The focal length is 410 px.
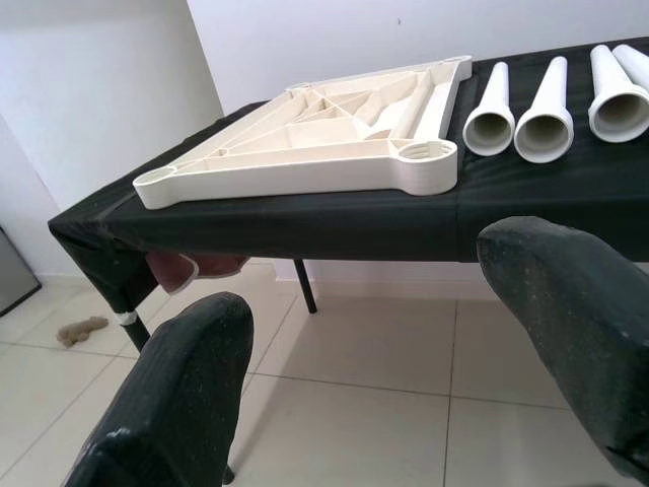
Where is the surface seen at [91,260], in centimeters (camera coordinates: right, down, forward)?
(-32.4, 3.2, 57.0)

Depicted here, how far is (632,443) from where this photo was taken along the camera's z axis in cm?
6.3

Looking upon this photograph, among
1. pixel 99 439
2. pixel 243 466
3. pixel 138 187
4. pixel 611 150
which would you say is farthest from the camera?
pixel 243 466

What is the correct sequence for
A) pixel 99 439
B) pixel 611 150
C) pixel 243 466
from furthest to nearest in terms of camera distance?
1. pixel 243 466
2. pixel 611 150
3. pixel 99 439

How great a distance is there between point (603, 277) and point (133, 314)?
71.8cm

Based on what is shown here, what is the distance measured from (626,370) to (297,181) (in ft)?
1.159

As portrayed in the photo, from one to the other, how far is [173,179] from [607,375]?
0.459 meters

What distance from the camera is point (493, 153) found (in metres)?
0.364

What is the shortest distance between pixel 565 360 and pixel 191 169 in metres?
0.476

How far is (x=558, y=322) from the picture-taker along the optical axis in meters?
0.072

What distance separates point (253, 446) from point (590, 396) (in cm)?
104.0

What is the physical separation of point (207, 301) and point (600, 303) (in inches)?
2.92

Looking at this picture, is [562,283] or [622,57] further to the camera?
[622,57]

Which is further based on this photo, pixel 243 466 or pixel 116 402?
pixel 243 466

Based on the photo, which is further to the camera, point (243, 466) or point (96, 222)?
point (243, 466)

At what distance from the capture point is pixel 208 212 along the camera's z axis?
17.06 inches

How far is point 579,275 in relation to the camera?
6.7cm

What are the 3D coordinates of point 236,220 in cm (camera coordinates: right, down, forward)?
(-8.8, -1.7, 41.5)

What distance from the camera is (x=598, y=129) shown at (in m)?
0.346

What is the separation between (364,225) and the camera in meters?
0.362

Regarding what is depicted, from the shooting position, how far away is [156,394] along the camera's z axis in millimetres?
64

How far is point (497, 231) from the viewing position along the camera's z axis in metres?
0.097

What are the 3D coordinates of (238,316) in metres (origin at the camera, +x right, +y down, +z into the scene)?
(-0.019, 0.018, 0.094)
